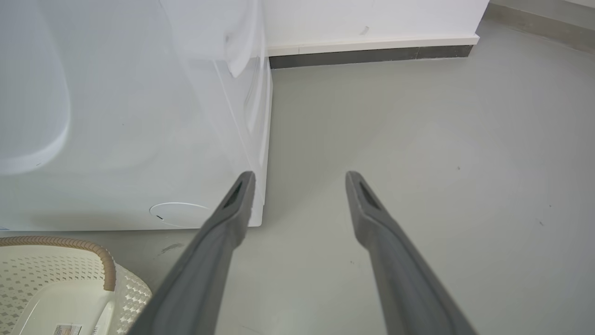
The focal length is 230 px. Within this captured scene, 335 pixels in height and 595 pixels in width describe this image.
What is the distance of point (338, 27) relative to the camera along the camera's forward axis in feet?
2.335

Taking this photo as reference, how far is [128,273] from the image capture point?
0.315 m

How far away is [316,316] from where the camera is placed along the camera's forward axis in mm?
364

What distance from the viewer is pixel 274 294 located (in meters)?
0.387

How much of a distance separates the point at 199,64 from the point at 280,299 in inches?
14.54

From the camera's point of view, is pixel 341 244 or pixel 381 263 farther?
pixel 341 244

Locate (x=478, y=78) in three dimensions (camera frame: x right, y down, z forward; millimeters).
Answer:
(577, -273, 704)

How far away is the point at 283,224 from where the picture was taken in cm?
46.5

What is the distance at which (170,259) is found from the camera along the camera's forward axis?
0.427 metres

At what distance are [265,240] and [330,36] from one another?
656 millimetres

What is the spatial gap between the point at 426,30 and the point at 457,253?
0.674m

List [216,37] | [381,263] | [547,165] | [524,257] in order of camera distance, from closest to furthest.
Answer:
[381,263] → [216,37] → [524,257] → [547,165]

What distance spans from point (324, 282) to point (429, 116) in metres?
0.513

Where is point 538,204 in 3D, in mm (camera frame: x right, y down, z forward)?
(495, 80, 442)

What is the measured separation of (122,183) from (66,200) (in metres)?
0.125

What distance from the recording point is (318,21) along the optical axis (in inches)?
27.56

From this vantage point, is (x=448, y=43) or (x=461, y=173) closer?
(x=461, y=173)

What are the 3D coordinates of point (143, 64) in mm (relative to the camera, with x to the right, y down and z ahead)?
(-114, -75, 169)

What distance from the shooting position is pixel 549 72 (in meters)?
0.700

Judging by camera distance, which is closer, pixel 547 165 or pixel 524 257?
pixel 524 257

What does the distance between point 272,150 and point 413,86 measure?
485 mm

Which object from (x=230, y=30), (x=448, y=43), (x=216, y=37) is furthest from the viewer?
(x=448, y=43)

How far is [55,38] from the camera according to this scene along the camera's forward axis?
0.488 feet
